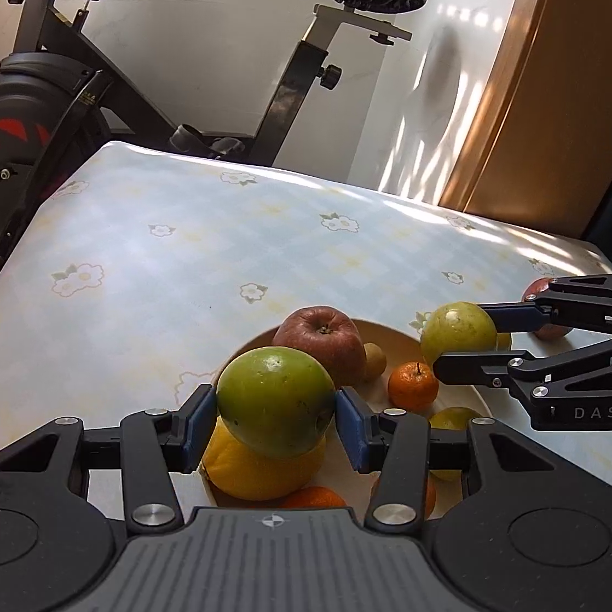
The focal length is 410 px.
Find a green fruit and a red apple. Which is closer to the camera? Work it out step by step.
Green fruit: at (276, 397), depth ≈ 14.0 cm
Red apple: at (322, 333), depth ≈ 23.2 cm
Comparison: 14.0 < 23.2
Answer: green fruit
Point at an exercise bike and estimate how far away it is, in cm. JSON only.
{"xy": [3, 125], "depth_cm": 71.0}
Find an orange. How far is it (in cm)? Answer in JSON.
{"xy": [413, 387], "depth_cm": 25.2}
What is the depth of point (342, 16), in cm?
64.9
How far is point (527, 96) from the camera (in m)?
0.46
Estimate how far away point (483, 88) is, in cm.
52.9
